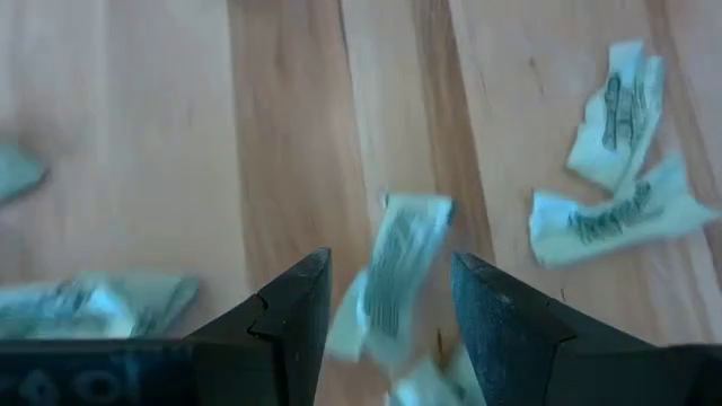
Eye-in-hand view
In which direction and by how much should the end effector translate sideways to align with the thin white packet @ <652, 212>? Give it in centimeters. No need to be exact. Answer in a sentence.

Measured left/right from the fingertips, the thin white packet @ <652, 212> sits 10 cm to the right.

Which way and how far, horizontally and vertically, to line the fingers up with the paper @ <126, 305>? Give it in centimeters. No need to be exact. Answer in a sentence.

For the TCP to aim directly at the paper @ <126, 305>, the required in-plane correction is 8 cm to the left and 1 cm down.

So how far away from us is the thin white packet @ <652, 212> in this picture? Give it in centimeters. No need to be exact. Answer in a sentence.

The distance between the lens and the thin white packet @ <652, 212> is 13 cm.

